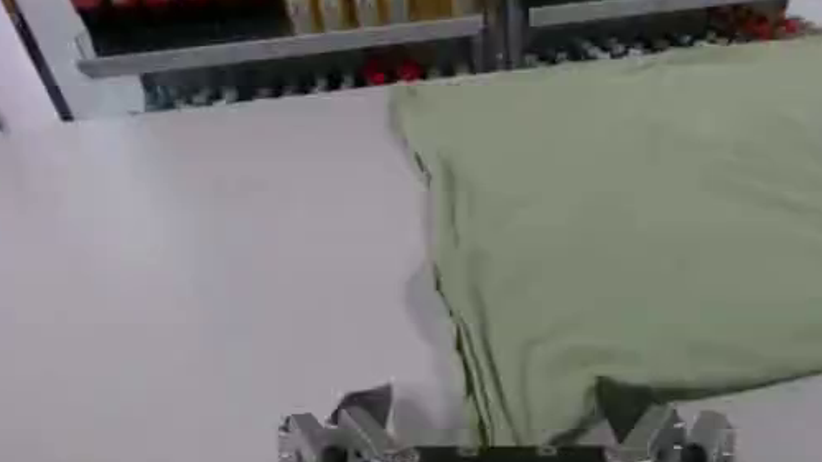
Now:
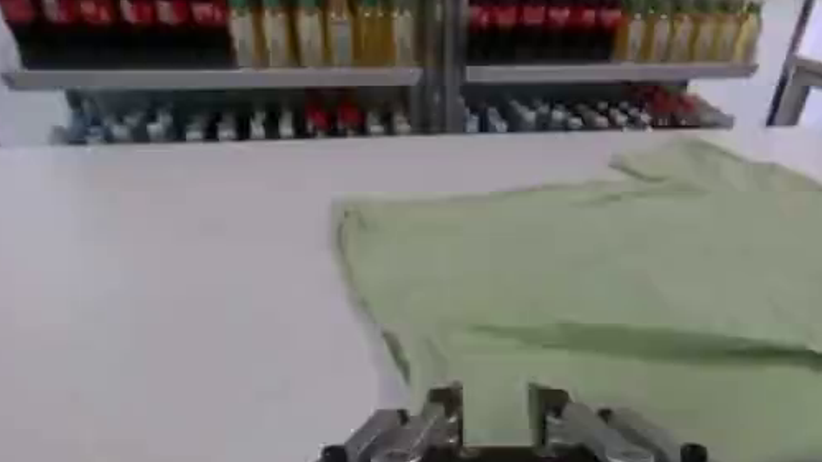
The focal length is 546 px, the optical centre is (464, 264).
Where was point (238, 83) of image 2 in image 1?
[296, 50]
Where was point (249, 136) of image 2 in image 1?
hidden
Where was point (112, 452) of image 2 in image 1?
[114, 441]
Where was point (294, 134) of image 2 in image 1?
hidden
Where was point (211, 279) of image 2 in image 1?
[243, 242]
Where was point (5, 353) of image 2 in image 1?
[23, 330]
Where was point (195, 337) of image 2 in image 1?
[218, 306]
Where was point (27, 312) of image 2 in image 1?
[52, 286]
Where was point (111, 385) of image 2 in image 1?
[123, 362]
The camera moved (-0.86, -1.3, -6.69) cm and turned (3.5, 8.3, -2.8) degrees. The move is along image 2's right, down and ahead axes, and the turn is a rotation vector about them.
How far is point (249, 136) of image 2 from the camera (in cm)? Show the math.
Match in image 1: hidden, so can't triangulate
Depth by eye ≈ 134.8 cm
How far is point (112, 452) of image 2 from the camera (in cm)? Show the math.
Match in image 1: (114, 441)
Lens distortion: small
Corrected for the turn = (114, 441) rotated by (-3.5, -8.3, 2.8) degrees = (-31, 480)
Shift in x = -31 - 112 = -143 px
Pixels from centre = -31 - 464 = -495 px
Depth = (focal length * move right - pixels from centre * move ahead) / shift = (546 * (-0.86) - (-495) * (-6.69)) / (-143) = (-469.56 - 3311.55) / (-143) = -3781.11 / (-143) = 26.4 cm
